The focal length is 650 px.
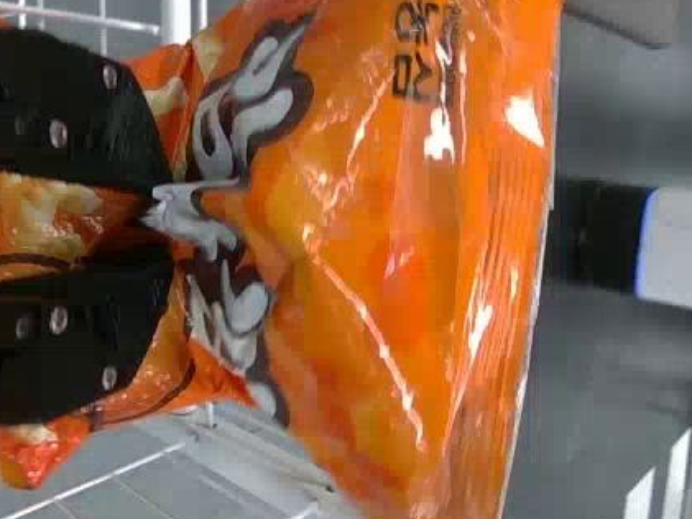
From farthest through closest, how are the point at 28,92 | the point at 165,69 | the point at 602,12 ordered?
the point at 602,12
the point at 165,69
the point at 28,92

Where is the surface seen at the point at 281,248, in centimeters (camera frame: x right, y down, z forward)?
(-1.3, -0.2, 13.4)

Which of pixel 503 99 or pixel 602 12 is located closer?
pixel 503 99

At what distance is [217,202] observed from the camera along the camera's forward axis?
0.145m

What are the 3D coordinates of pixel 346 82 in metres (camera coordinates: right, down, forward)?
(0.000, -0.037, 0.134)

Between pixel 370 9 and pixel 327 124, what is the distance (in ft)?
0.096

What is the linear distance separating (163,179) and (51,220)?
2.7 cm

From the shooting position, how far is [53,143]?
13.1 centimetres

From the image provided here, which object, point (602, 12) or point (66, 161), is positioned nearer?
point (66, 161)

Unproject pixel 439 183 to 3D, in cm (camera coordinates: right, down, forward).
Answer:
(2.0, -1.6, 13.4)

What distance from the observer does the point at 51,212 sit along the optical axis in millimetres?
154

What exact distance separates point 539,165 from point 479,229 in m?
0.027

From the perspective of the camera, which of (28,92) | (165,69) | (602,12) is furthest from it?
(602,12)

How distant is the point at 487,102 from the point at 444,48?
0.015 m

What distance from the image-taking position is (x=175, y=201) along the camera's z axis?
0.156 m

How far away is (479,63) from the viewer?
0.458ft

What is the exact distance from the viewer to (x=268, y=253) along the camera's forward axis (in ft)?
0.452

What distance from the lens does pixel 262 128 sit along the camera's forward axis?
143 millimetres

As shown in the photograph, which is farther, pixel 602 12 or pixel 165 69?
pixel 602 12

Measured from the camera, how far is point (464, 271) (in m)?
0.135

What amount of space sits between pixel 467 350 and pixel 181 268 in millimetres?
73

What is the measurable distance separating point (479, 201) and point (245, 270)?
0.053 meters

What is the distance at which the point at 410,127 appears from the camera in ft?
0.439
